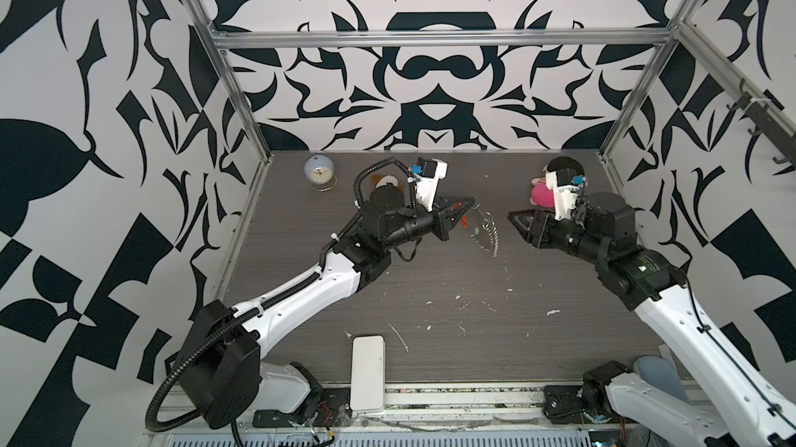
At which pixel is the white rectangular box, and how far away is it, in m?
(368, 352), 0.781 m
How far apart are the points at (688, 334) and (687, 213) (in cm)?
58.4
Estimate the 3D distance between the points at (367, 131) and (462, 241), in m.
0.572
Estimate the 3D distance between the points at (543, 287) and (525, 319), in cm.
10.5
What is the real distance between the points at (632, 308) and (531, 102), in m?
0.771
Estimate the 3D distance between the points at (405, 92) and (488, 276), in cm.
59.8
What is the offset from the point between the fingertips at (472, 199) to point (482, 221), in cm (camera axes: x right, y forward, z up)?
1.9, 0.9, -4.3
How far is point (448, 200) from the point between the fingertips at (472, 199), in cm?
7.0
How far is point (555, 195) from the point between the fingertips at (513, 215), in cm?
10.5
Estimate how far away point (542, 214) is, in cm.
63.1
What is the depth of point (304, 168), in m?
1.099
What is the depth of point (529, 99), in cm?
114.4
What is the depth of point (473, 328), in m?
0.865
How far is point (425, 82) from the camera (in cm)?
108.6
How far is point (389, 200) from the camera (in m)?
0.578
